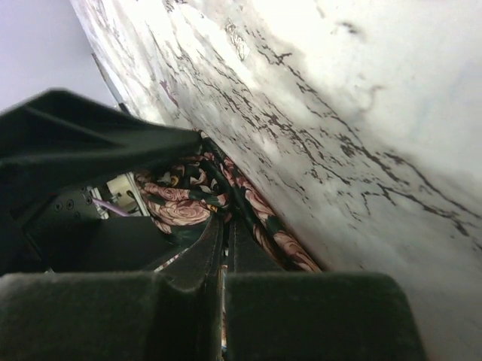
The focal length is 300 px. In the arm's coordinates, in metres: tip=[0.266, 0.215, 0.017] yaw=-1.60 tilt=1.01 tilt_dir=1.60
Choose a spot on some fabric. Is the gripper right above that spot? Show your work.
Fabric: at (198, 187)
Going straight down, the gripper lands at: (231, 221)
Error right in the image ≈ -0.015 m
Error up in the image ≈ 0.018 m
Image right, in the arm's axes = (cos(yaw), sin(yaw)) = (cos(-1.60), sin(-1.60)) = (-0.029, -1.000)
Image up, in the arm's axes = (-sin(yaw), cos(yaw)) = (1.000, -0.029)
Move = error right × image right + error up × image up = -0.015 × (-0.029, -1.000) + 0.018 × (1.000, -0.029) = (0.018, 0.014) m
Target = tip + move = (0.266, 0.215) + (0.018, 0.014) = (0.284, 0.229) m
Distance to move = √(0.018² + 0.014²) = 0.023 m
Lined up (within 0.02 m)? 0.023 ≥ 0.02, so no
